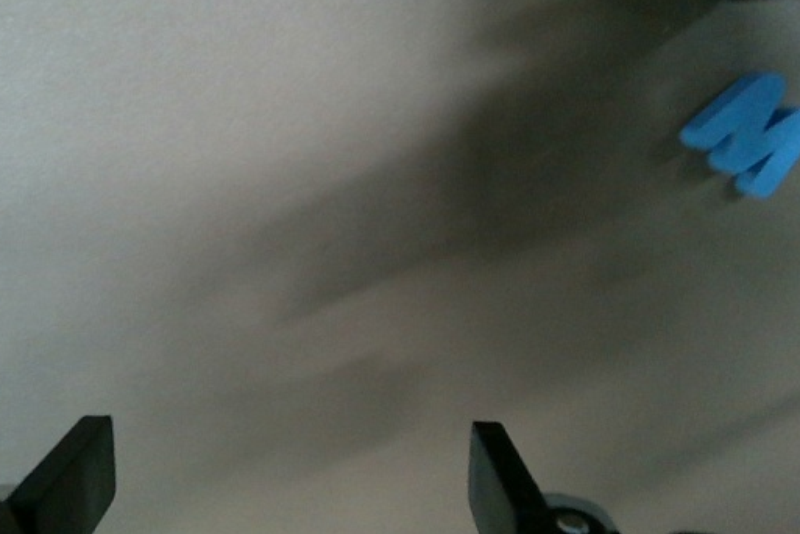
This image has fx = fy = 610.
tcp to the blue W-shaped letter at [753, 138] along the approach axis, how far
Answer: Something like 4.4cm.
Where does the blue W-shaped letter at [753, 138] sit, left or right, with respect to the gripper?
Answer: Right, judging by the image.
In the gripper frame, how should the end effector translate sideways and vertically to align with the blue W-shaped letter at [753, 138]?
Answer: Shift 15.2cm right and 8.7cm up.
